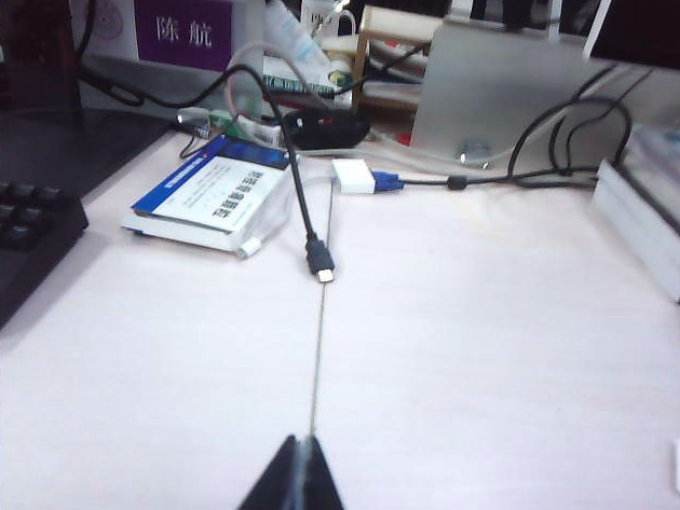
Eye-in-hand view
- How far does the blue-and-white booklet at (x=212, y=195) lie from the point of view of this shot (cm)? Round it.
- 45 cm.
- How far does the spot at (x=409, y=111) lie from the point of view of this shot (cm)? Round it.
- 69 cm.
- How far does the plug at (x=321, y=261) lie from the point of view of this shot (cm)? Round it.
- 41 cm.
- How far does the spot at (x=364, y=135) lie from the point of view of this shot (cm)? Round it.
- 63 cm.
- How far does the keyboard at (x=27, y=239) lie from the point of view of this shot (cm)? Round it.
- 35 cm.
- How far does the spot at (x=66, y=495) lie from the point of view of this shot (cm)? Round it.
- 24 cm.
